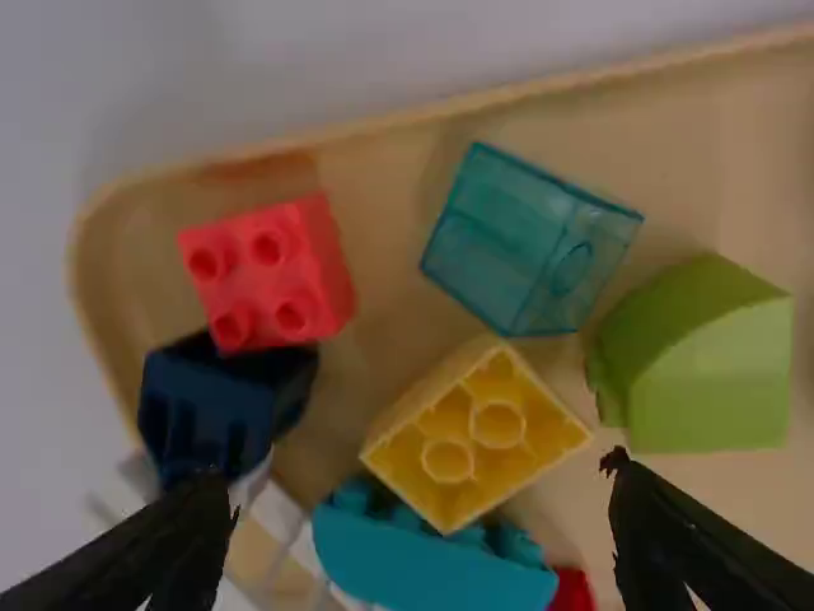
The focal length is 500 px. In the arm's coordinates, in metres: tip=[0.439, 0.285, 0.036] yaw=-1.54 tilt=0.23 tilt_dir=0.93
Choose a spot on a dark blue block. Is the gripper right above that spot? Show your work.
Dark blue block: pixel (210, 407)
Going straight down, the gripper lands at: (441, 417)
Offset right in the image ≈ -0.055 m
Offset up in the image ≈ 0.003 m
Image right, in the arm's axes = (cos(yaw), sin(yaw)) = (cos(-1.54), sin(-1.54)) = (0.031, -1.000)
Image up, in the arm's axes = (-sin(yaw), cos(yaw)) = (1.000, 0.031)
Move = offset right · image right + offset up · image up = -0.055 · (0.031, -1.000) + 0.003 · (1.000, 0.031) = (0.001, 0.055) m
Target = tip + move = (0.439, 0.285) + (0.001, 0.055) = (0.440, 0.340) m
Length of the move = √(0.001² + 0.055²) = 0.055 m
Lined up (within 0.02 m)? 0.055 ≥ 0.02, so no
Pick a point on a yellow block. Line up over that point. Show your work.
Yellow block: pixel (477, 433)
Going straight down, the gripper lands at: (441, 417)
Offset right in the image ≈ 0.009 m
Offset up in the image ≈ -0.002 m
Image right, in the arm's axes = (cos(yaw), sin(yaw)) = (cos(-1.54), sin(-1.54)) = (0.031, -1.000)
Image up, in the arm's axes = (-sin(yaw), cos(yaw)) = (1.000, 0.031)
Move = offset right · image right + offset up · image up = 0.009 · (0.031, -1.000) + (-0.002) · (1.000, 0.031) = (-0.002, -0.009) m
Target = tip + move = (0.439, 0.285) + (-0.002, -0.009) = (0.437, 0.276) m
Length of the move = √((-0.002)² + (-0.009)²) = 0.009 m
Lined up to begin with (within 0.02 m)? 0.009 < 0.02, so yes
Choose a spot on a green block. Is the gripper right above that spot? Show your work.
Green block: pixel (700, 358)
Going straight down, the gripper lands at: (441, 417)
Offset right in the image ≈ 0.054 m
Offset up in the image ≈ 0.021 m
Image right, in the arm's axes = (cos(yaw), sin(yaw)) = (cos(-1.54), sin(-1.54)) = (0.031, -1.000)
Image up, in the arm's axes = (-sin(yaw), cos(yaw)) = (1.000, 0.031)
Move = offset right · image right + offset up · image up = 0.054 · (0.031, -1.000) + 0.021 · (1.000, 0.031) = (0.023, -0.053) m
Target = tip + move = (0.439, 0.285) + (0.023, -0.053) = (0.462, 0.232) m
Length of the move = √(0.023² + (-0.053)²) = 0.058 m
Lined up (within 0.02 m)? 0.058 ≥ 0.02, so no
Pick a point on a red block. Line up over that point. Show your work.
Red block: pixel (270, 271)
Going straight down, the gripper lands at: (441, 417)
Offset right in the image ≈ -0.042 m
Offset up in the image ≈ 0.034 m
Image right, in the arm's axes = (cos(yaw), sin(yaw)) = (cos(-1.54), sin(-1.54)) = (0.031, -1.000)
Image up, in the arm's axes = (-sin(yaw), cos(yaw)) = (1.000, 0.031)
Move = offset right · image right + offset up · image up = -0.042 · (0.031, -1.000) + 0.034 · (1.000, 0.031) = (0.033, 0.043) m
Target = tip + move = (0.439, 0.285) + (0.033, 0.043) = (0.472, 0.328) m
Length of the move = √(0.033² + 0.043²) = 0.054 m
Lined up to begin with (within 0.02 m)? 0.054 ≥ 0.02, so no
